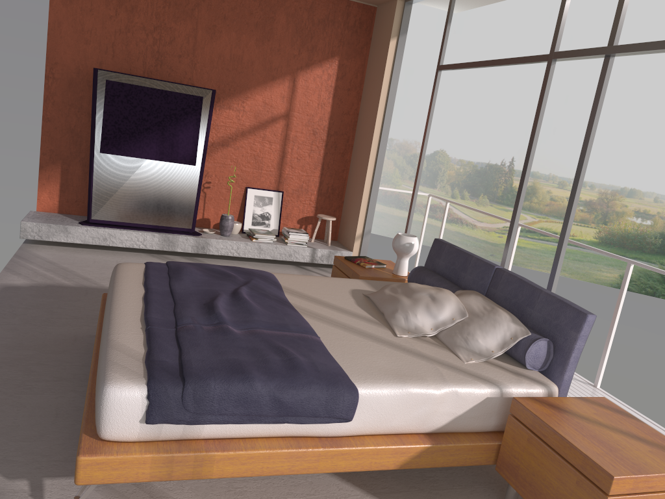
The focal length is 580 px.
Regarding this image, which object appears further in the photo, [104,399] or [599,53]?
[599,53]

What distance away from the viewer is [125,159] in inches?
235

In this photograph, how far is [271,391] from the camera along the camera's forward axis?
7.80 ft

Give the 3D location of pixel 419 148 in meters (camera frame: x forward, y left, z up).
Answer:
(23.33, -3.54, 4.09)

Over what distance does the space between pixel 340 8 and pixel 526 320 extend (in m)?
4.77

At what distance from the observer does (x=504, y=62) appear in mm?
4609

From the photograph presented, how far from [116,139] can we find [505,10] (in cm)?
1951

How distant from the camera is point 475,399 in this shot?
9.09 feet

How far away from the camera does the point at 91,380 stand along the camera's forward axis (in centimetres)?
273

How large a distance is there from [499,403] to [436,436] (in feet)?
1.17

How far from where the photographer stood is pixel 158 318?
2.89 metres

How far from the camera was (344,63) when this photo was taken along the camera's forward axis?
6900 mm

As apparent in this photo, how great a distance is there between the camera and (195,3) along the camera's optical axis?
245 inches

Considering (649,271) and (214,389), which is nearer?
(214,389)

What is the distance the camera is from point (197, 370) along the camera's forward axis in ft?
7.79

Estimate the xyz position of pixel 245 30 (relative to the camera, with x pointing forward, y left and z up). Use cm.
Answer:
(645, 97, 246)

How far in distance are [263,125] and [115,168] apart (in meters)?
1.77

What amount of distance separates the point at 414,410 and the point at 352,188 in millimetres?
4674

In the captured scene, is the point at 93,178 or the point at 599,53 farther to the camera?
the point at 93,178

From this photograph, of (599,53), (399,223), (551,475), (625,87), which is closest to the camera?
(551,475)

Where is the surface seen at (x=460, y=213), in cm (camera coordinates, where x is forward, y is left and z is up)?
(2311, -515, 145)

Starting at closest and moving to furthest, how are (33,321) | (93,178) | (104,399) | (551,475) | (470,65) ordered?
(104,399)
(551,475)
(33,321)
(470,65)
(93,178)

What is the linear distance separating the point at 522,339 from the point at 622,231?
20.4 m
